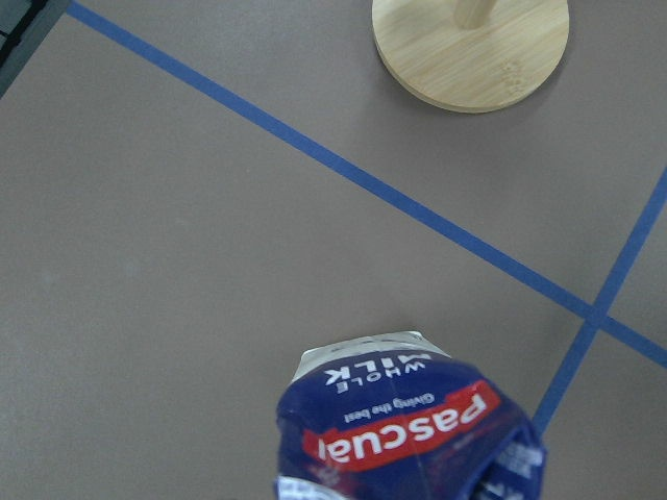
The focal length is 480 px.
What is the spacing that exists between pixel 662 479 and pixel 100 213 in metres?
0.380

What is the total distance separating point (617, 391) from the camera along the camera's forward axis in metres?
0.295

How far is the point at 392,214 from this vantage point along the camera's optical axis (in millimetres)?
305

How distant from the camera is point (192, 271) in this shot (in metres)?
0.300

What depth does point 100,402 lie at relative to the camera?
11.44 inches

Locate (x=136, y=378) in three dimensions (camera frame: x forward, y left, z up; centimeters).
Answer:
(29.2, 11.9, -7.6)

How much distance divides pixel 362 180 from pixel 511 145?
99 mm

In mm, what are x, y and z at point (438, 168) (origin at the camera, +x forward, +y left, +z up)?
(309, -66, 54)

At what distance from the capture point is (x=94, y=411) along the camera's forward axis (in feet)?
0.951

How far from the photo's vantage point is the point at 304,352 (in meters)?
0.295

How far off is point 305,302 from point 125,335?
0.111m

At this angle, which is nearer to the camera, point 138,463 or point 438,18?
point 138,463

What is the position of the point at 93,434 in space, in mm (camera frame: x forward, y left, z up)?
(288, 144, -109)

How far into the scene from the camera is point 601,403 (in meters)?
0.294

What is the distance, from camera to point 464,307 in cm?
29.9

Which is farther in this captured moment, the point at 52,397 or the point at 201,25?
the point at 201,25

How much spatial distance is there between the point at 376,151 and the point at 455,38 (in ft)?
0.284

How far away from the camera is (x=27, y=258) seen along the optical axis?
0.982 feet

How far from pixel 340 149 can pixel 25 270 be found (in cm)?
20.9

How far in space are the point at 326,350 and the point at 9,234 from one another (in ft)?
0.689
